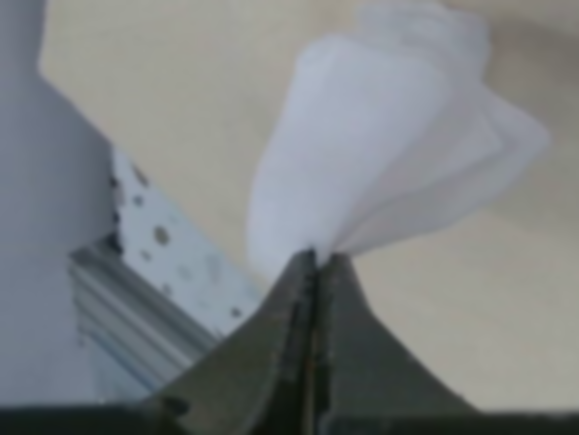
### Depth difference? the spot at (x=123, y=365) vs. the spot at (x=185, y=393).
My estimate is 43.4 cm.

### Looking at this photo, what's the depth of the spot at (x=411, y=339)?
Maybe 28.5 cm.

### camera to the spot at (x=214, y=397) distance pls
The depth is 8.0 cm.

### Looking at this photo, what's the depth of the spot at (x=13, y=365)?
Somewhere near 52.4 cm.

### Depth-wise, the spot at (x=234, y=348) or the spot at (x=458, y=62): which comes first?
Closer: the spot at (x=234, y=348)

